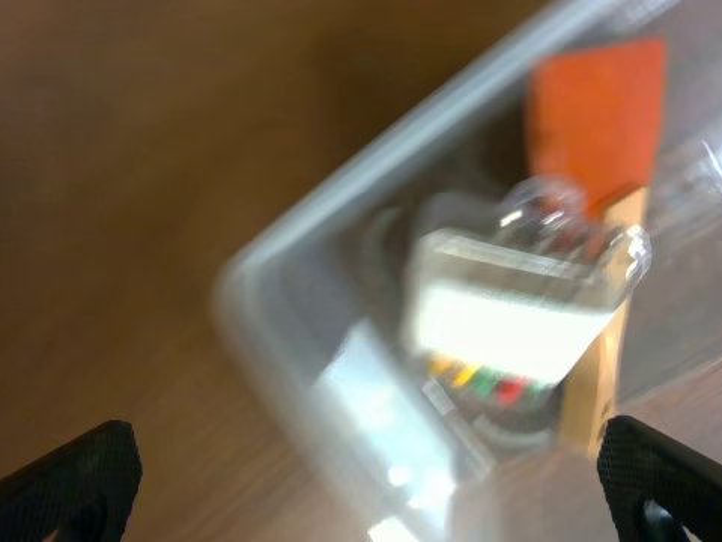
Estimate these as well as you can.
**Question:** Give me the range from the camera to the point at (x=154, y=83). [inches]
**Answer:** 9.2 inches

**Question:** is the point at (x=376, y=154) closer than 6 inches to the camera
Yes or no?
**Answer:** no

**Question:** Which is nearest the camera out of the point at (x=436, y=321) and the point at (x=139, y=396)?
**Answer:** the point at (x=436, y=321)

